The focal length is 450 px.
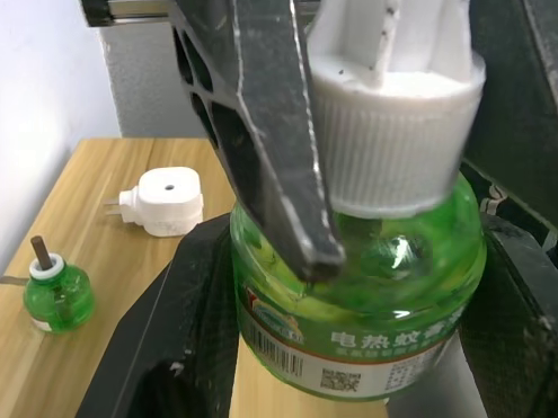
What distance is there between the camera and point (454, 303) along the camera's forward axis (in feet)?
0.216

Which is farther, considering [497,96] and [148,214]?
[148,214]

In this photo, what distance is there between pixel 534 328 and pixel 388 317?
0.020m

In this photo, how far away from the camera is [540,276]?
0.064 metres

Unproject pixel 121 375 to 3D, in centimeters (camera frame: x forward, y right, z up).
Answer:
(5.9, -2.0, -2.1)

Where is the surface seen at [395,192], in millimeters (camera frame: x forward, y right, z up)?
(60, 16, 2)

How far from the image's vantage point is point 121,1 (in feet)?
0.353

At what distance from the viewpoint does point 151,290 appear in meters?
0.068

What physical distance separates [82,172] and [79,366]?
24.9 cm

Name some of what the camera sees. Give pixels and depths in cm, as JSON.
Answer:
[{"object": "green bottle", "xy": [357, 304], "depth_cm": 6.5}, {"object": "used bottle", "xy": [58, 294], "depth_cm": 33.4}, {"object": "heater", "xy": [167, 202], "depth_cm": 39.3}]

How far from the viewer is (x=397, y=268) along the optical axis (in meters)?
0.062

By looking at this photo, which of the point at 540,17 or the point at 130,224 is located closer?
the point at 540,17

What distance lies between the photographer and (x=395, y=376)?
0.219 ft

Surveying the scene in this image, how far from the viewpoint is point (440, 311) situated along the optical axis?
0.213ft

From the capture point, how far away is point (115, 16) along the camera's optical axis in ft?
0.366

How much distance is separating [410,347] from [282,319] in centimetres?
2.0

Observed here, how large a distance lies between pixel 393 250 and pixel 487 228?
21mm

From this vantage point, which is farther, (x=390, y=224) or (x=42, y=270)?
(x=42, y=270)
